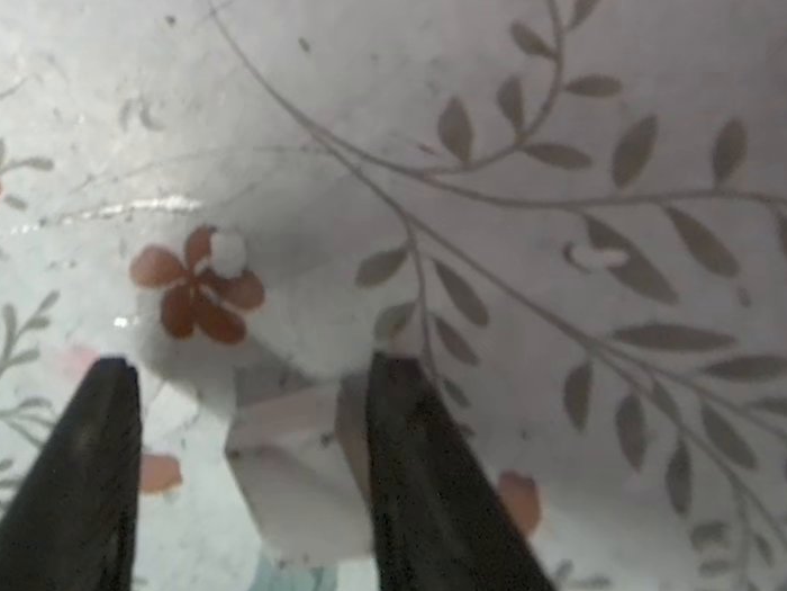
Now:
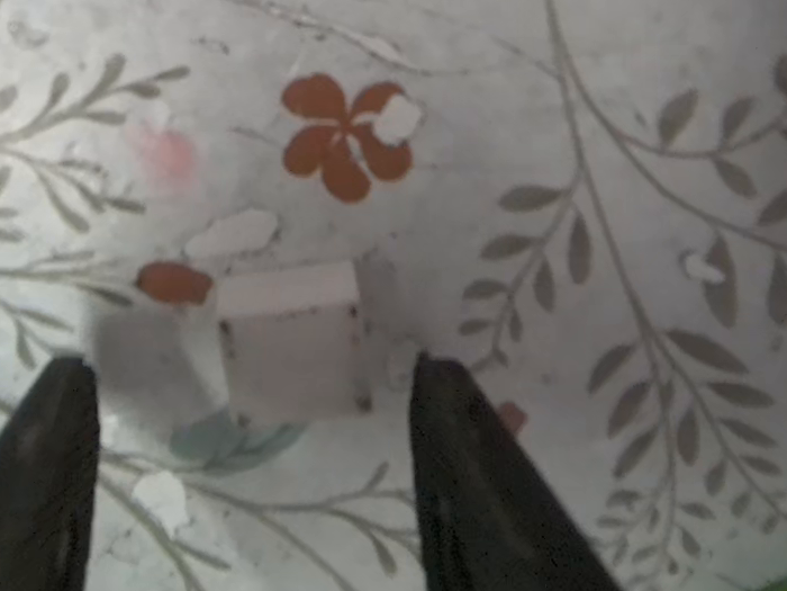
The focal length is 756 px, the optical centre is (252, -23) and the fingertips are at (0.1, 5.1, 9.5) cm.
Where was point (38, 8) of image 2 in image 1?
out of view
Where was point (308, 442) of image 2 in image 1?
[347, 583]
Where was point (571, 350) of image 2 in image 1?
[528, 394]
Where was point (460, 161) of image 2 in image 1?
[300, 263]
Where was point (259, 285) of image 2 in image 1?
[213, 445]
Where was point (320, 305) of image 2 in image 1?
[277, 441]
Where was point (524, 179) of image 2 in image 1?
[364, 252]
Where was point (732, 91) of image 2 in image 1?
[491, 80]
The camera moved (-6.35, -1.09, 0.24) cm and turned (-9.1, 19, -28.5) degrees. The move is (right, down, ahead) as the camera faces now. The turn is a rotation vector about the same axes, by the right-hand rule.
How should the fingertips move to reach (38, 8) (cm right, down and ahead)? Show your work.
Match in image 1: out of view, so can't triangulate
Depth by eye ≈ 8.6 cm
Right of the camera = (x − centre x) × depth / focal length = (38 − 252) × 8.6 / 756 = -2.4 cm
Down from the camera = (y − centre y) × depth / focal length = (8 − (-23)) × 8.6 / 756 = 0.4 cm
From the fingertips = (right, down, depth) − fingertips = (-2.4, 0.4, 8.6) − (0.1, 5.1, 9.5) = (-2.5, -4.7, -0.9) cm
If I closed now, would that point be between the fingertips? no
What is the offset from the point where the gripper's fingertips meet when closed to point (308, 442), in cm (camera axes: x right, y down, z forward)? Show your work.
Match in image 1: (347, 583)
Lens distortion: small
With the camera's turn undone = (347, 583) rotated by (9.1, -19, 28.5) degrees = (-160, 359)
Shift in x = -160 − 308 = -468 px
Pixels from centre = -160 − 252 = -412 px
Depth = (focal length × move right − pixels from centre × move ahead) / shift = (756 × (-6.35) − (-412) × 0.24) / (-468) = (-4800.6 − (-98.88)) / (-468) = -4701.72 / (-468) = 10.0 cm
Right of the camera ≈ 0.7 cm
Down from the camera ≈ 5.8 cm
From the fingertips = (right, down, depth) − fingertips = (0.7, 5.8, 10.0) − (0.1, 5.1, 9.5) = (0.6, 0.7, 0.5) cm
If I closed now, would that point be between the fingertips? yes
